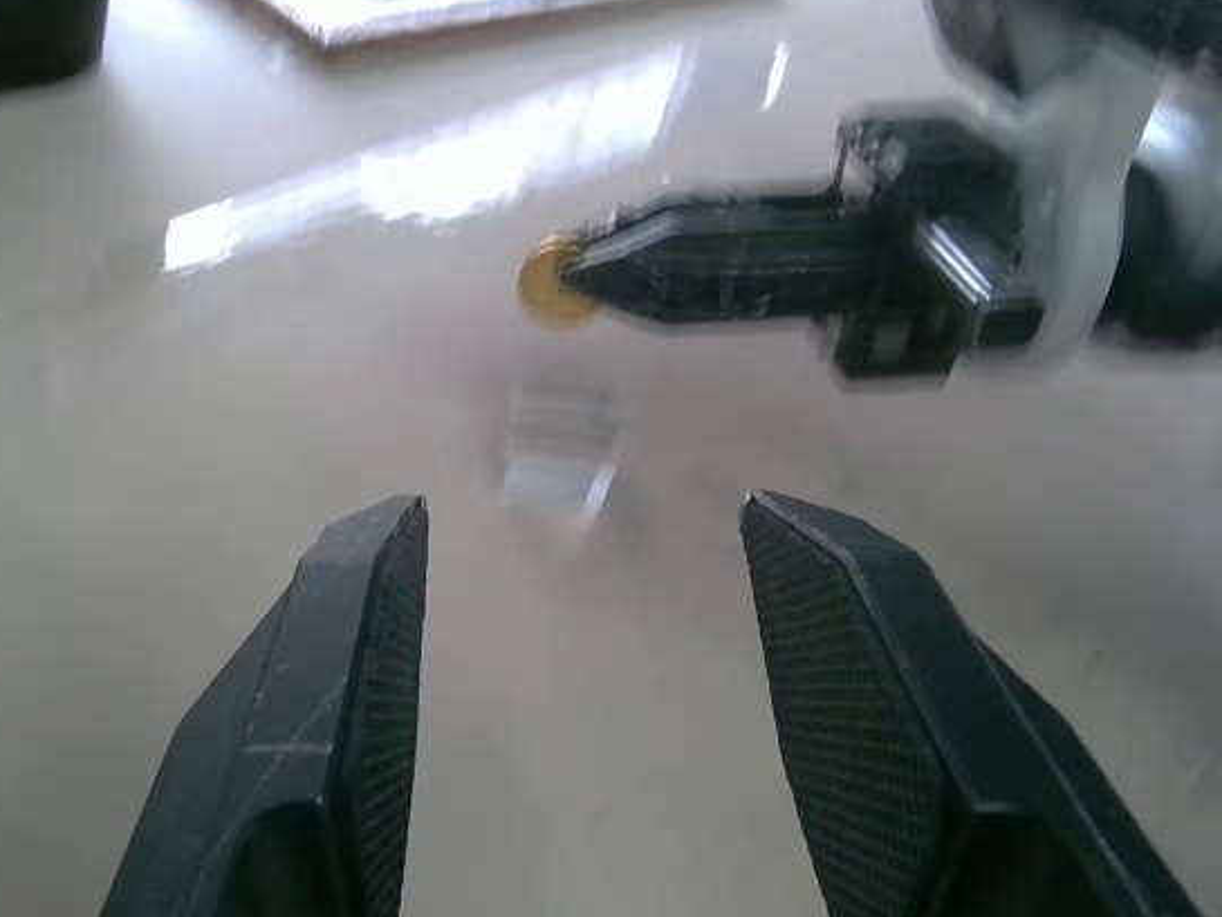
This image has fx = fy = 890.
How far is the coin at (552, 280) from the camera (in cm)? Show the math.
True span ≈ 2.2 cm
Opposite edges: (541, 240), (565, 327)
Span in the image = sqrt((565 - 541)^2 + (327 - 240)^2) = 90 px
Depth = focal length * true span / span in the image = 890 * 2.2 / 90 = 21.8 cm
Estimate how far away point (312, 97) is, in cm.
36.6
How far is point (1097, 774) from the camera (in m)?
0.060
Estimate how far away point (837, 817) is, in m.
0.074
